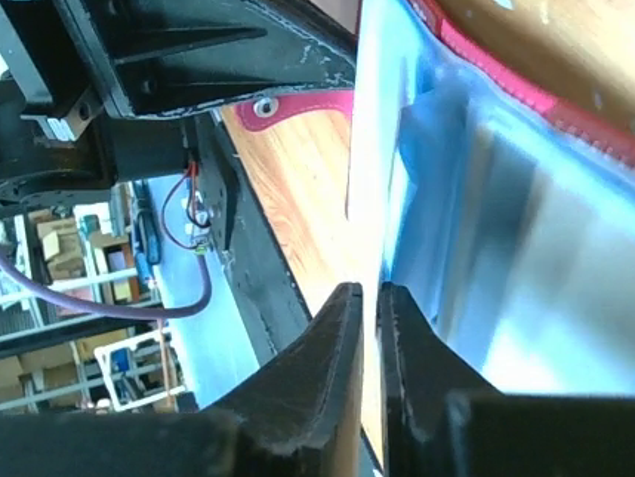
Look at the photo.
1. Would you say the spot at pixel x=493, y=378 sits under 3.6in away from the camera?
No
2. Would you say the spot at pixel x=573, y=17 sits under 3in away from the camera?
No
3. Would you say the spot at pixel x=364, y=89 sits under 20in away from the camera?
Yes
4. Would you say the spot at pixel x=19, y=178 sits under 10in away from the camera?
No
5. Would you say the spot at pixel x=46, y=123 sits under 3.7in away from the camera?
No
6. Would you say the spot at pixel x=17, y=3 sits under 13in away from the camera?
Yes
